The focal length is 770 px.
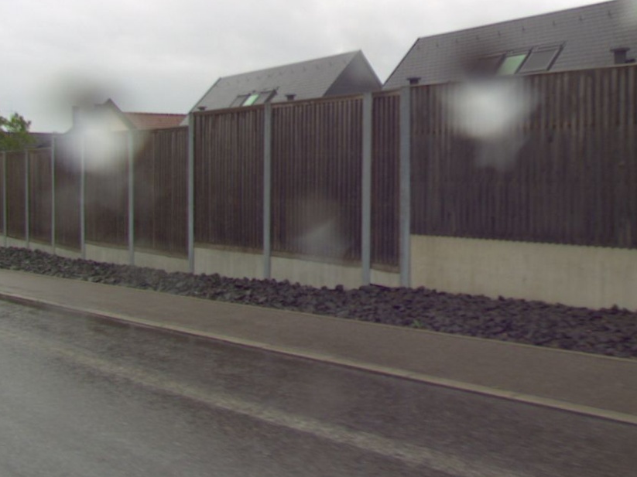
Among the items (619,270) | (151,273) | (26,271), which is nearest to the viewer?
(619,270)

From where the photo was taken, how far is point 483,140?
948 cm

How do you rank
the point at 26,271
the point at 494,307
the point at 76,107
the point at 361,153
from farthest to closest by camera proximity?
the point at 76,107, the point at 26,271, the point at 361,153, the point at 494,307

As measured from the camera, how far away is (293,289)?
452 inches

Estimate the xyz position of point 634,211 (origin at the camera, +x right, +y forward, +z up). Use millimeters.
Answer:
(3452, 8146, 284)

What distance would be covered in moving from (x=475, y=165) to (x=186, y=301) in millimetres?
4601

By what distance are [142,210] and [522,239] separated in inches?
372

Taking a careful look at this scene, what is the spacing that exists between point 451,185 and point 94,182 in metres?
10.7

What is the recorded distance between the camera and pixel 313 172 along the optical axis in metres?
12.1

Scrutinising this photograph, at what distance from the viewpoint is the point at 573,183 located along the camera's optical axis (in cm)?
861

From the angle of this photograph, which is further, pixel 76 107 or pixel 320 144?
pixel 76 107

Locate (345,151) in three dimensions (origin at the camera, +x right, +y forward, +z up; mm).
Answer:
(418, 11368, 1248)

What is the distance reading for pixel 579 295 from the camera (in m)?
8.67

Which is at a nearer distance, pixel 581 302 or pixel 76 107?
pixel 581 302

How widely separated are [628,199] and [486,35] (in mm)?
25929

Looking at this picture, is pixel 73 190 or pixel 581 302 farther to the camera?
pixel 73 190

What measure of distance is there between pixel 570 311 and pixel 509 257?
3.61ft

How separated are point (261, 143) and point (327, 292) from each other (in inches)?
114

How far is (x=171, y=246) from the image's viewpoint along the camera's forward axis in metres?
15.6

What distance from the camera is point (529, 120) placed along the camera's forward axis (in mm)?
8990

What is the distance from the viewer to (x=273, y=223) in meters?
12.9

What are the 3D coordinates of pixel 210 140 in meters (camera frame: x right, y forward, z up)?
(-1.93, 14.26, 1.75)

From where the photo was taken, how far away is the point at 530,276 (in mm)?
9111
